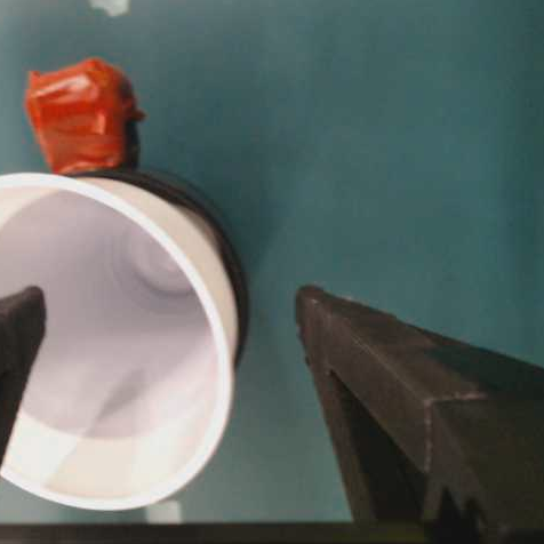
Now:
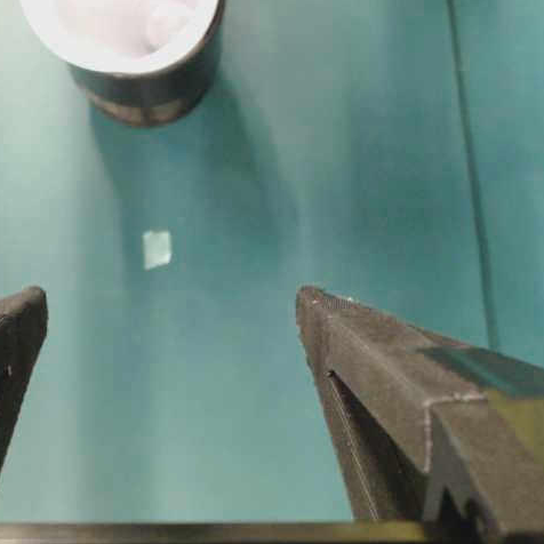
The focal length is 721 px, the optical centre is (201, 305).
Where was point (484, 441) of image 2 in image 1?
on the gripper
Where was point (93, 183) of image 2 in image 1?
hidden
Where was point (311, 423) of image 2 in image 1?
out of view
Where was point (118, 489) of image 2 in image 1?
out of view
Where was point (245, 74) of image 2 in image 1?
[274, 280]
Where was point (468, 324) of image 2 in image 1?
out of view
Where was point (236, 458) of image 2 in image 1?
out of view
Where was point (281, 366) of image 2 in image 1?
out of view
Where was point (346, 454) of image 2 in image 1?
on the gripper
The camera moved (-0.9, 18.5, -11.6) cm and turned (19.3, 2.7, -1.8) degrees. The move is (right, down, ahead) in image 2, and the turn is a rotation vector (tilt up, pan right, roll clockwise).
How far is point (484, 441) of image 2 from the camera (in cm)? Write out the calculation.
Same point in image 1: it moves with the camera, so can't triangulate
Depth by eye ≈ 6.4 cm
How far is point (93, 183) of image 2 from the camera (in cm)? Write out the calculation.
Same point in image 1: hidden, so can't triangulate
Depth by eye ≈ 34.0 cm
